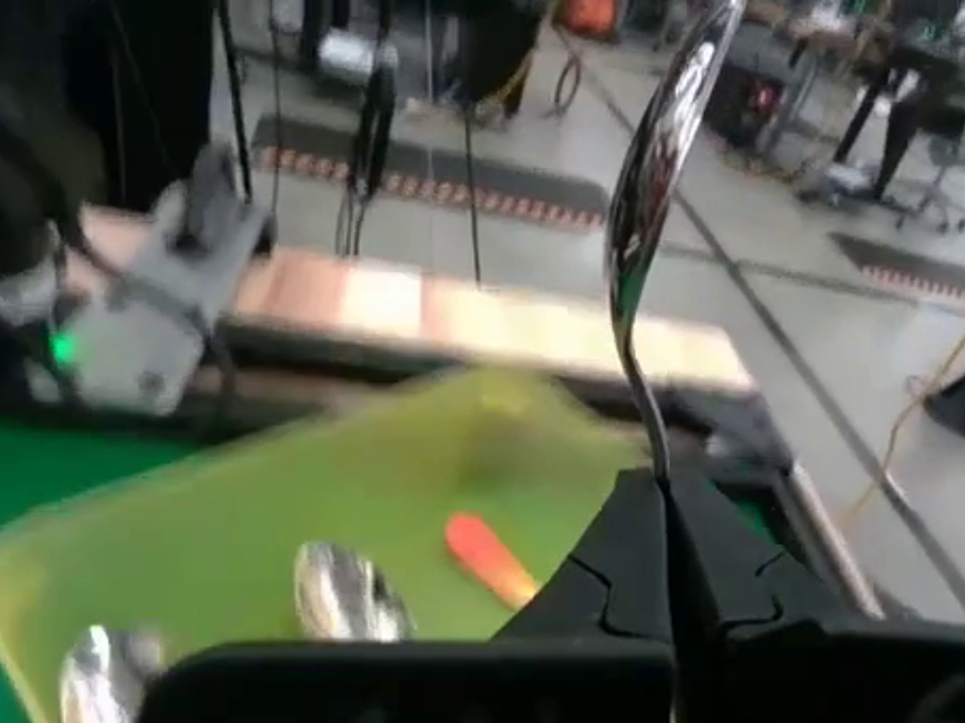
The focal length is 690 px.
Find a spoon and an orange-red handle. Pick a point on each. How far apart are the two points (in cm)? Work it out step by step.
Spoon: pixel (347, 602), depth ≈ 22.6 cm
Orange-red handle: pixel (479, 551), depth ≈ 28.0 cm
Difference in the image plane ≈ 3.6 cm
Depth difference = 28.0 − 22.6 = 5.4 cm
Distance = √(difference in the image plane² + depth difference²) = √(3.6² + 5.4²) = 6.5 cm
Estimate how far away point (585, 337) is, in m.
0.440
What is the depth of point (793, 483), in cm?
36.3
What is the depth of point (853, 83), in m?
4.238
